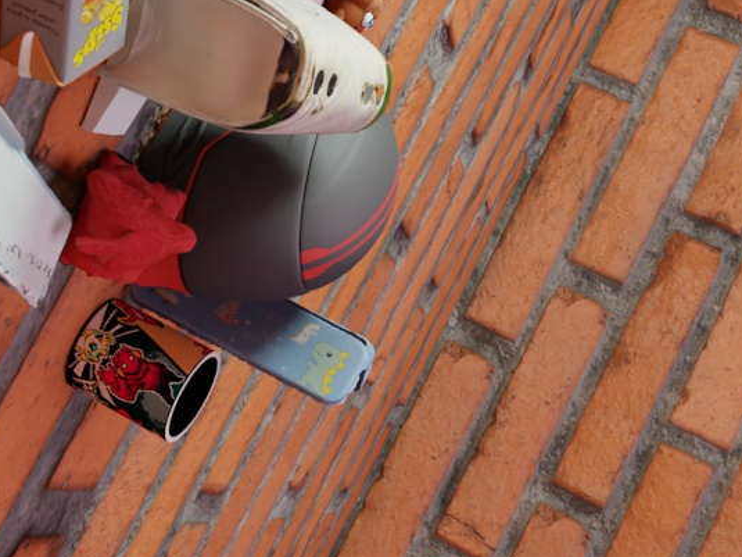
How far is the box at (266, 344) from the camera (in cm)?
107.7
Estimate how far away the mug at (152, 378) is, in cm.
106.1
